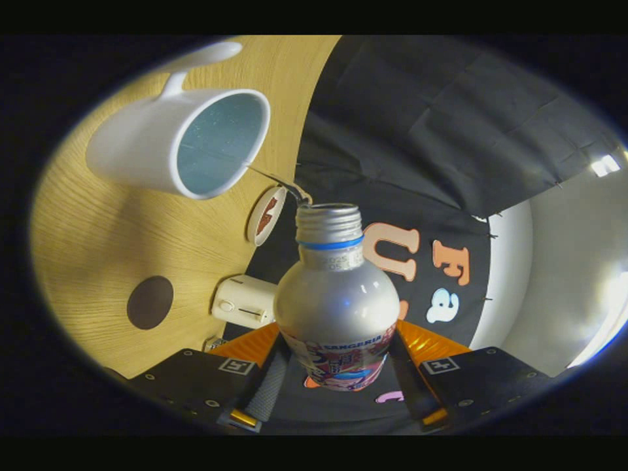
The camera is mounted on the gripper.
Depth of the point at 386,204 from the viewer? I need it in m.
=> 0.838 m
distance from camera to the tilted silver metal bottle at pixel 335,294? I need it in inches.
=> 3.5 in
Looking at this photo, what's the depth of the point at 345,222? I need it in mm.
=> 86 mm
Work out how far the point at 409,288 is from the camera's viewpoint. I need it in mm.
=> 787 mm
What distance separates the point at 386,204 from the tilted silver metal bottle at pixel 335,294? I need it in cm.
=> 82.3 cm
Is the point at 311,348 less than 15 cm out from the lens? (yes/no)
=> Yes
